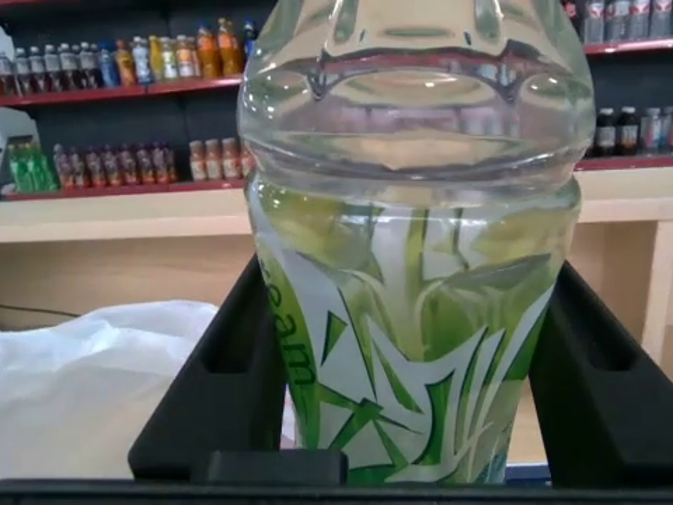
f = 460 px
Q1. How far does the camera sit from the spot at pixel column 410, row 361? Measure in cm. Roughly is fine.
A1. About 8 cm.

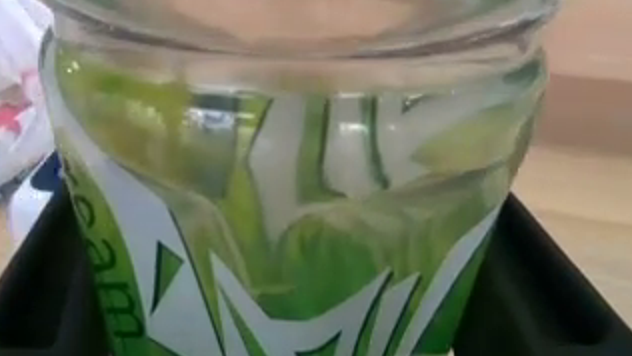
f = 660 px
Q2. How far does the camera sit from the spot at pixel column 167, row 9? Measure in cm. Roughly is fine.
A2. About 7 cm.

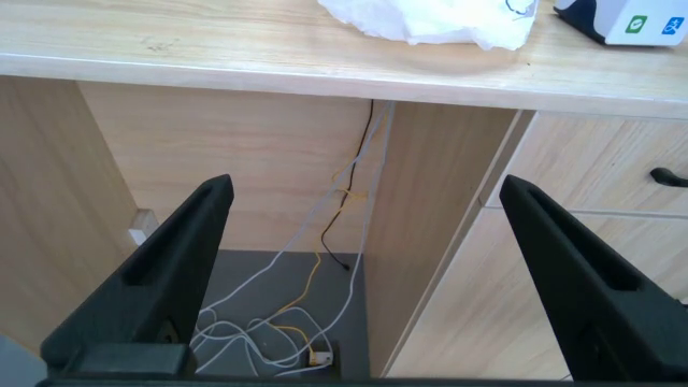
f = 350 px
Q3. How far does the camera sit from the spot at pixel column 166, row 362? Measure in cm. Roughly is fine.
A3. About 6 cm.

